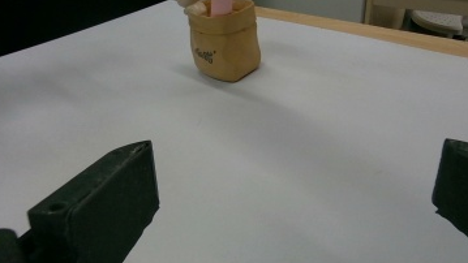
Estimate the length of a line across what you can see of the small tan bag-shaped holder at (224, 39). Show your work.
Real span ≈ 7.2 cm
Opposite edges: (220, 15), (230, 81)
Span in pixels = √((230 - 220)² + (81 - 15)²) = 67 px
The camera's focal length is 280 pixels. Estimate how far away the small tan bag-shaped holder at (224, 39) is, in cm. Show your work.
Depth = focal length × real span / span in pixels = 280 × 7.2 / 67 = 30.1 cm
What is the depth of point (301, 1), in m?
1.526
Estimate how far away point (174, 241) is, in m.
0.183
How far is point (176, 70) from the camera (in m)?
0.370
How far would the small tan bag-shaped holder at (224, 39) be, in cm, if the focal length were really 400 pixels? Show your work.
Depth = focal length × real span / span in pixels = 400 × 7.2 / 67 = 43.0 cm
